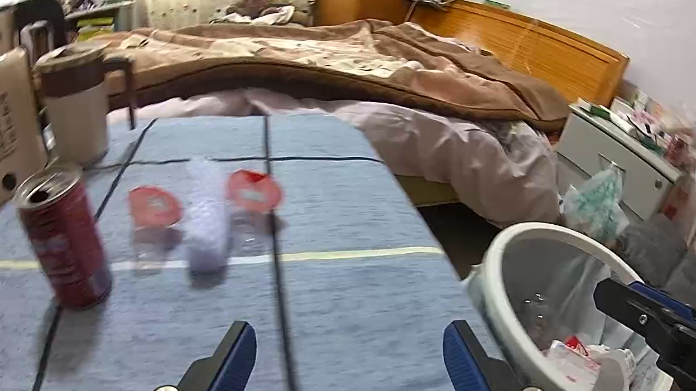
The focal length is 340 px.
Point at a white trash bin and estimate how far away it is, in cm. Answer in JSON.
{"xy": [531, 259], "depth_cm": 34.5}
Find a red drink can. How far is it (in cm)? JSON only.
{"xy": [56, 183], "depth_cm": 14.4}
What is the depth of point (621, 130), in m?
0.71
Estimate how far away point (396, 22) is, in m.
1.88
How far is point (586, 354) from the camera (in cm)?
28.9
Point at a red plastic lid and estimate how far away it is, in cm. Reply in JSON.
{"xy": [255, 191], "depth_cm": 26.0}
